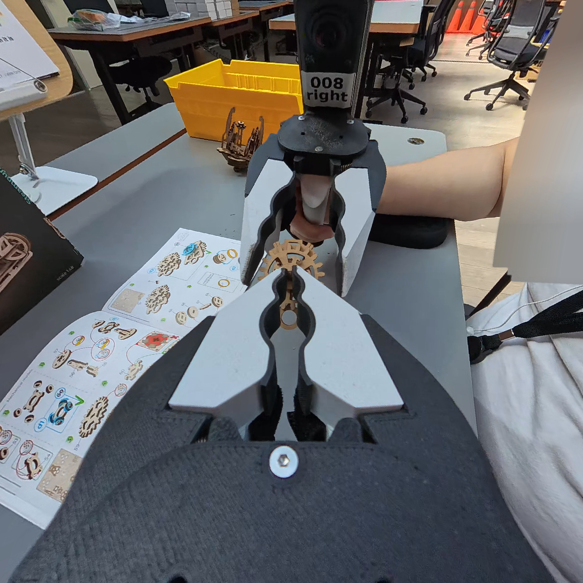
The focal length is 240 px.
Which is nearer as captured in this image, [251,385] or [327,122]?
[251,385]

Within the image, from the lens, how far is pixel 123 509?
44 mm

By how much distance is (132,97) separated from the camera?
122.80 inches

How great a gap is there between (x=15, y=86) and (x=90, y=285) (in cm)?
26.6

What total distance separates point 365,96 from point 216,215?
373.5cm

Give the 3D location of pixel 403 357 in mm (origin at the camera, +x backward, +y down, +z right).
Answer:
(-78, 21, 36)

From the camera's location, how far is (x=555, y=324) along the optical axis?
22.0 centimetres

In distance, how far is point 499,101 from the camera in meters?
2.976

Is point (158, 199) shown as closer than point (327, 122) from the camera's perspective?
No

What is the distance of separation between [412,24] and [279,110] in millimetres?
1280

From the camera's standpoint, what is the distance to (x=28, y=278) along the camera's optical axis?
10.39 inches

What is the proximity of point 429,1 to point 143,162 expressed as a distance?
6297 mm

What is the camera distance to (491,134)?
2.387 m

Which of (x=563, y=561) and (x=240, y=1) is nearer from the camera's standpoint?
(x=563, y=561)

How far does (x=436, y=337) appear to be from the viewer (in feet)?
0.819

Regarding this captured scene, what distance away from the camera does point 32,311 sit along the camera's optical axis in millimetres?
272

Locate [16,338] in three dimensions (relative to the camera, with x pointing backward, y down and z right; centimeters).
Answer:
(-25.2, 4.8, -28.3)

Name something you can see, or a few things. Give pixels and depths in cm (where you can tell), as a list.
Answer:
- wooden gear assembly (291, 263)
- grey table (164, 202): 40.2 cm
- open instruction booklet (126, 331): 24.3 cm
- yellow bin (227, 94): 45.5 cm
- partly built wooden model (240, 143): 43.0 cm
